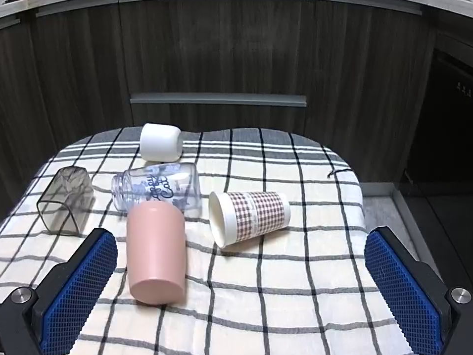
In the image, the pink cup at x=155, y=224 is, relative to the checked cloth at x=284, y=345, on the left.
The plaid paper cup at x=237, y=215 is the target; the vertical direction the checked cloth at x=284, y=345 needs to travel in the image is up.
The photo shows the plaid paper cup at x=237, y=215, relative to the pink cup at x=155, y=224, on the right.
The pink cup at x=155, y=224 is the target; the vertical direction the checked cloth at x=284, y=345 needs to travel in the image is up.
